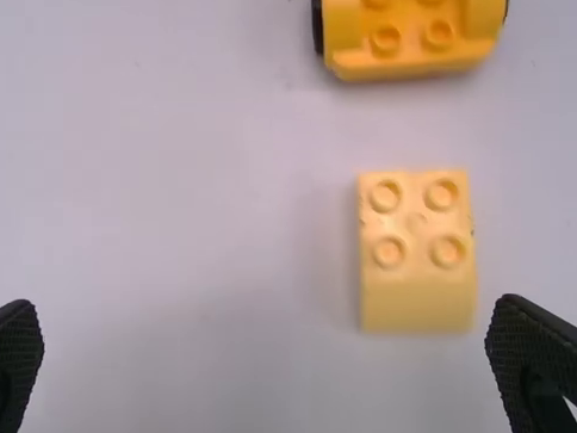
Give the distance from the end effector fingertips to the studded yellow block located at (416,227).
approx. 6 cm
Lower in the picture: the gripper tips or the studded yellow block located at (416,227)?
the gripper tips
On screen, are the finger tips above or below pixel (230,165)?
below
